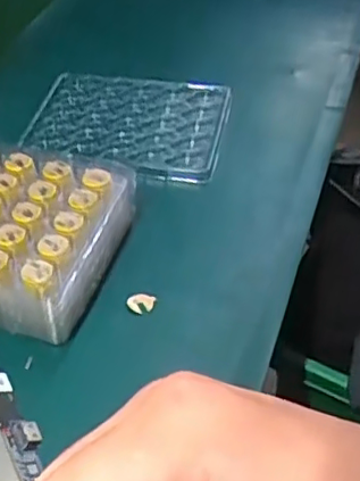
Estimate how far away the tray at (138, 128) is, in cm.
60.1
